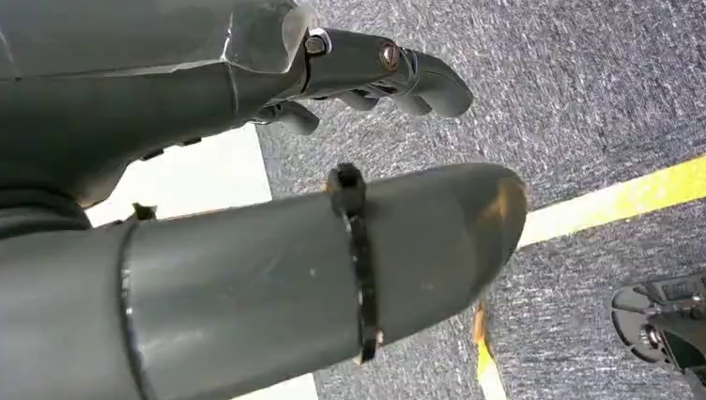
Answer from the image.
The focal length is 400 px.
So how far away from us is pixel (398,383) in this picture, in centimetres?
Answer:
It's about 79.3 centimetres away.
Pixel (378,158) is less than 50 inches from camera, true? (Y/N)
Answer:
Y
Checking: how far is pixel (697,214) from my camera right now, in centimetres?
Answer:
42.3 centimetres.
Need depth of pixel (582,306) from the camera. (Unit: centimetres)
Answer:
That's 52.4 centimetres.
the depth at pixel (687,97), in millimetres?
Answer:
Estimated at 424 millimetres.
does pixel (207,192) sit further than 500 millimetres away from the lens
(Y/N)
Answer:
Y
